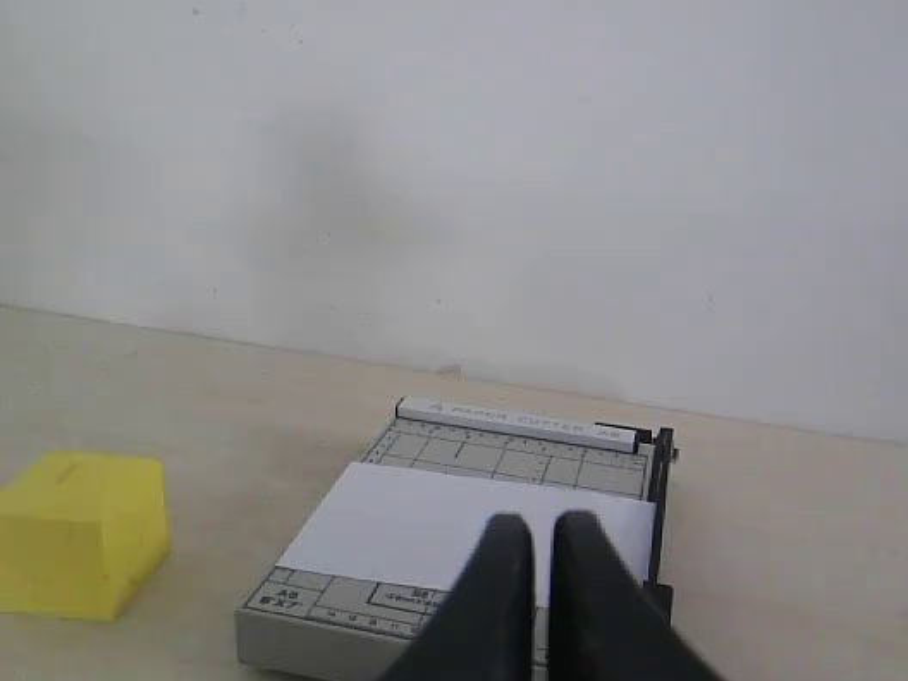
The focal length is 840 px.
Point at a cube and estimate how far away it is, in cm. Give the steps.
Pixel: (85, 533)
Endpoints: (85, 453), (85, 619)
Size in pixels = 619 - 453 = 166 px
Real size ≈ 8.6 cm
Depth = focal length × real size / size in pixels = 840 × 8.6 / 166 = 43.5 cm
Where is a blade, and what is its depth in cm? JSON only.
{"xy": [662, 494], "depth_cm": 48.8}
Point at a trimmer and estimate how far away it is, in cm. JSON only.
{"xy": [329, 637], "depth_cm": 38.5}
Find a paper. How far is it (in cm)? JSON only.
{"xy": [432, 523], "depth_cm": 46.2}
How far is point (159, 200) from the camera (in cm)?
73.9
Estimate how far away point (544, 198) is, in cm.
66.2
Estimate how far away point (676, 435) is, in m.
0.665
